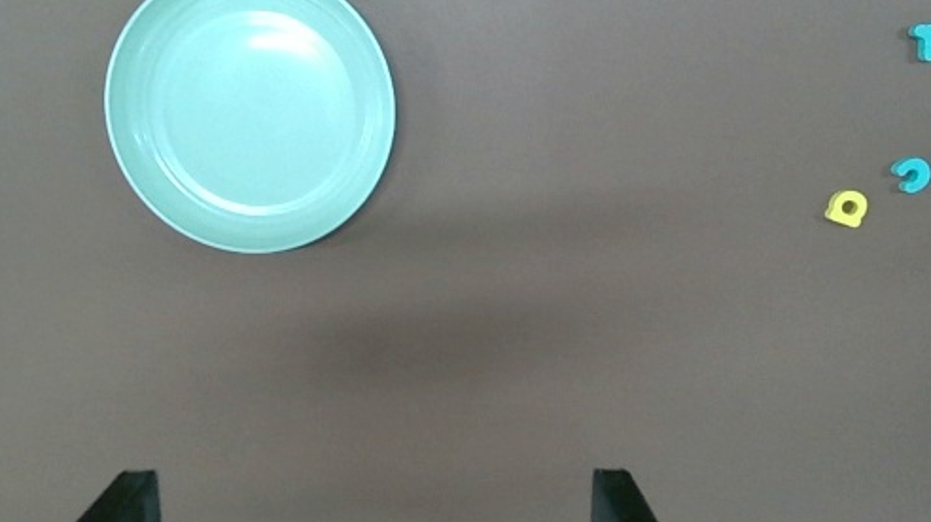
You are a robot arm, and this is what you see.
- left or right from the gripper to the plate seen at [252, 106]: Left.
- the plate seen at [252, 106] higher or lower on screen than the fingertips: Higher.
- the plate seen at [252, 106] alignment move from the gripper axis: 11.1 cm to the left / 10.3 cm up.
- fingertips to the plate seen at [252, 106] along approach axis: 36.2 cm.
